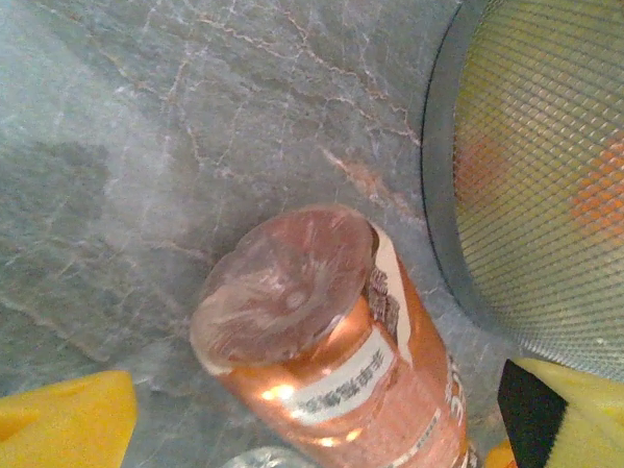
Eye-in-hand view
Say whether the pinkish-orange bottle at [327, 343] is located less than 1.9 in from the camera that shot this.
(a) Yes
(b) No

b

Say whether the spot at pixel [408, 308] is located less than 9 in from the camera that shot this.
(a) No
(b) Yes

b

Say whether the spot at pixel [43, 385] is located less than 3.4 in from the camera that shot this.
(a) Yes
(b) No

b

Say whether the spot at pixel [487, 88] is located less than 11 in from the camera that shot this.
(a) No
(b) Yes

b

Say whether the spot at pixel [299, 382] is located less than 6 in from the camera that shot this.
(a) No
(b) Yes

b

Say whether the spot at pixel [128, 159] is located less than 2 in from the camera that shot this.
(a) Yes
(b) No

b

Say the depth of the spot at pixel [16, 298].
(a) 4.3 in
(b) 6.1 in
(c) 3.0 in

a

